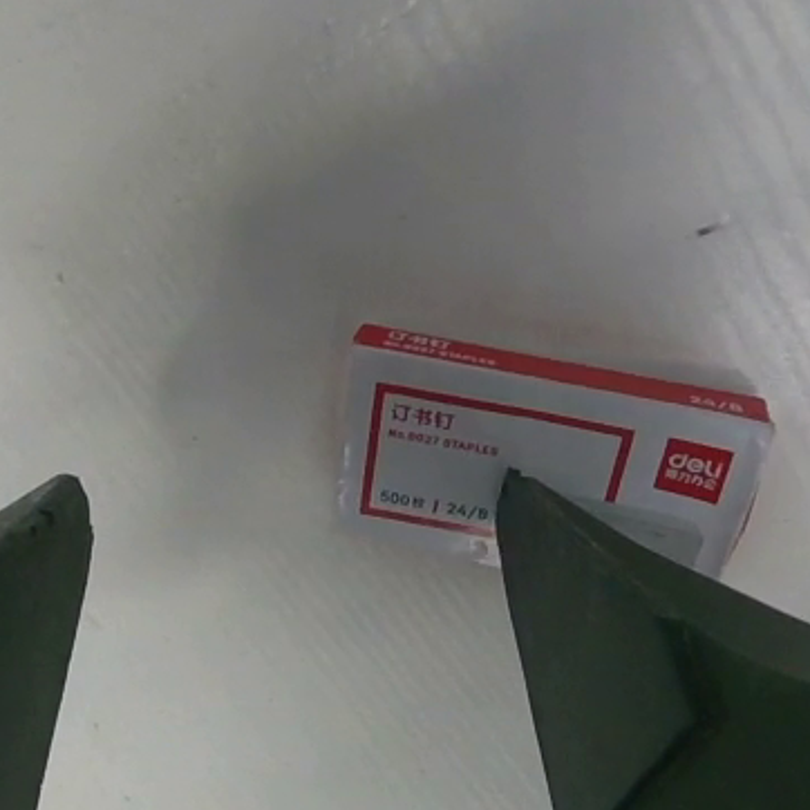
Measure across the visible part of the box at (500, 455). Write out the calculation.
True size ≈ 6.8 cm
Opposite edges: (346, 427), (751, 502)
Size in the image = √((751 - 346)² + (502 - 427)²) = 412 px
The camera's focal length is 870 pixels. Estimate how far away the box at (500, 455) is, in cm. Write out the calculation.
Depth = focal length × true size / size in the image = 870 × 6.8 / 412 = 14.4 cm
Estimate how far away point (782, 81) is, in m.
0.12
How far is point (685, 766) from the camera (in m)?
0.08
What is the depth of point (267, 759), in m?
0.21
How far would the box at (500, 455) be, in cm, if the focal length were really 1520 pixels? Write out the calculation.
Depth = focal length × true size / size in the image = 1520 × 6.8 / 412 = 25.1 cm
